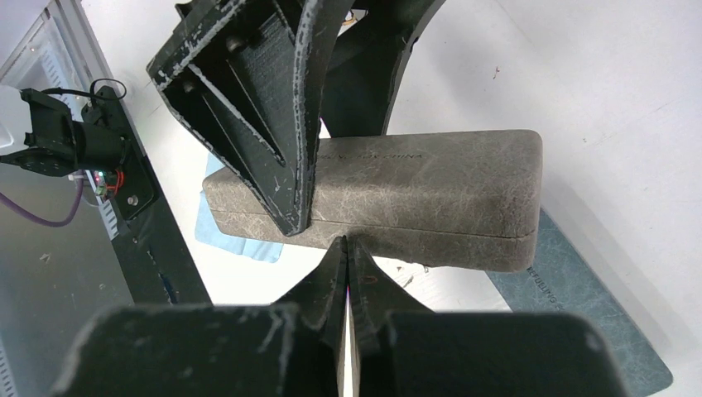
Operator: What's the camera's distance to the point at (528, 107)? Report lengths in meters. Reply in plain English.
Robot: The camera is 0.31m from the point at (528, 107).
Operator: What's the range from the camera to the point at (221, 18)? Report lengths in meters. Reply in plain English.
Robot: Looks like 0.12m.
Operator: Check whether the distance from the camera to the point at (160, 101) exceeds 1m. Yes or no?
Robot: no
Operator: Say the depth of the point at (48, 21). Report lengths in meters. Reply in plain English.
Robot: Approximately 0.61m.
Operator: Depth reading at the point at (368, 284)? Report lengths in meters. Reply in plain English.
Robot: About 0.09m.
